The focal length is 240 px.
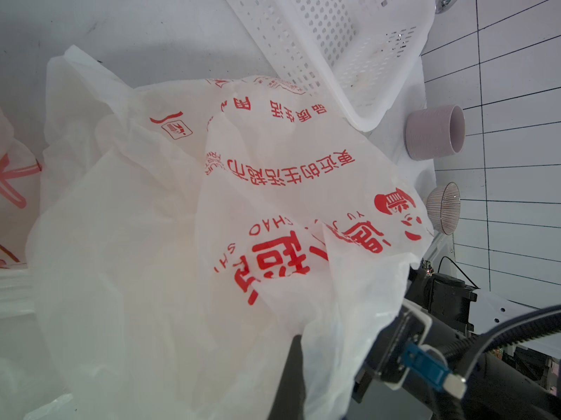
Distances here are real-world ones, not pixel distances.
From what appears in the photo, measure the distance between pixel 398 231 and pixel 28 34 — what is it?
289 mm

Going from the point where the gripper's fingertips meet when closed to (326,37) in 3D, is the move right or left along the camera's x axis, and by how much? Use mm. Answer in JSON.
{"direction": "right", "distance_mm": 61}

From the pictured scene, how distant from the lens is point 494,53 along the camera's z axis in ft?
1.48

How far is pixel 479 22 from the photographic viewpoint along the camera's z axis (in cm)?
45.0

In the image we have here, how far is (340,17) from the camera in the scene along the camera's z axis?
0.36 meters

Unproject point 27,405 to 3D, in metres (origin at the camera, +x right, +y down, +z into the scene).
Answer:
(-0.193, 0.140, 0.196)

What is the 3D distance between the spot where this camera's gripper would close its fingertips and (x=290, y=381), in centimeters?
2.7

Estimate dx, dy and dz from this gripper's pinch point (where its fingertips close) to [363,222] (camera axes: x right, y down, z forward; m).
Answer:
(0.047, -0.043, 0.055)

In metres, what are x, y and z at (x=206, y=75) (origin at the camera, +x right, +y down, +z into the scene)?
(-0.076, -0.132, 0.255)

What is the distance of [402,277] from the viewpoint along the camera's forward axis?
11.1 centimetres

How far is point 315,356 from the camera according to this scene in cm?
8.1

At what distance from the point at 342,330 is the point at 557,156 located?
64.9 cm

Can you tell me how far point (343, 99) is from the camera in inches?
9.33

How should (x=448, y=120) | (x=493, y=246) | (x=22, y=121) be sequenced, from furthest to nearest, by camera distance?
(x=493, y=246) → (x=448, y=120) → (x=22, y=121)

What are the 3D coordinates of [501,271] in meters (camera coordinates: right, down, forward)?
(0.597, 0.155, 0.592)

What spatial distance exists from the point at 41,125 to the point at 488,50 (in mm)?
706

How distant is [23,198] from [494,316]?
57.9cm

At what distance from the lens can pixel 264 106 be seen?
0.20 metres

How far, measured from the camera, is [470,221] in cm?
60.8

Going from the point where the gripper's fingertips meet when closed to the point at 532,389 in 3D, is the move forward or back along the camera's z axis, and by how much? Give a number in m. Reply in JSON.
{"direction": "forward", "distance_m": 0.055}

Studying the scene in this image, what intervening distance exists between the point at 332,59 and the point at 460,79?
37.4cm

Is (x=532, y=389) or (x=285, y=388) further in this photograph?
(x=532, y=389)

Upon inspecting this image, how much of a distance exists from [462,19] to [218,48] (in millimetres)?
537

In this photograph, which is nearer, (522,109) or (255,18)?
(255,18)

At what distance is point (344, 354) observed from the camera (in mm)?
86

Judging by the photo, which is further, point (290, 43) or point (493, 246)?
point (493, 246)

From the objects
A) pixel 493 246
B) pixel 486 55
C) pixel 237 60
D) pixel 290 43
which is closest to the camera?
pixel 290 43
